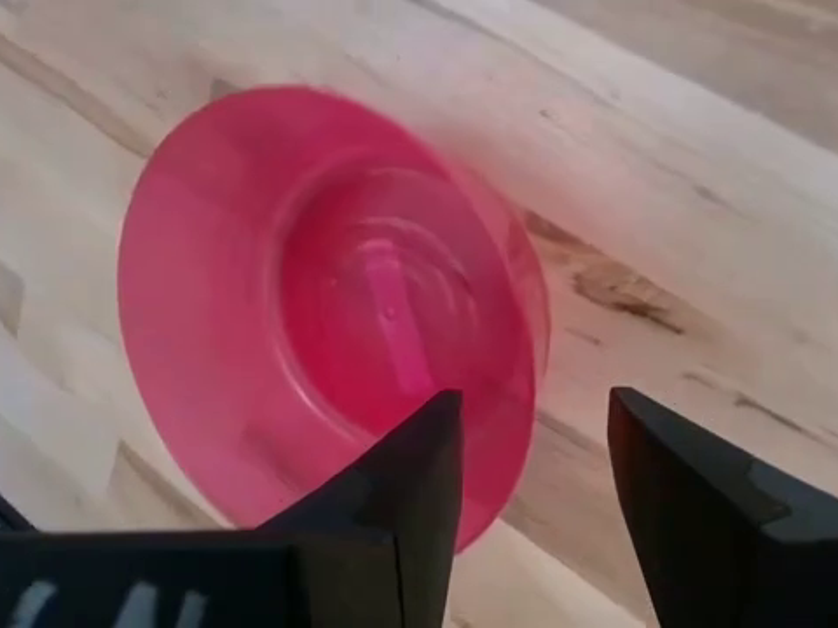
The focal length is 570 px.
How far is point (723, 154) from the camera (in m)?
0.128
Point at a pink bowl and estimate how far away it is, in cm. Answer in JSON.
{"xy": [323, 297], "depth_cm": 17.6}
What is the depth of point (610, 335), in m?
0.149
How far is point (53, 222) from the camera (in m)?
0.227
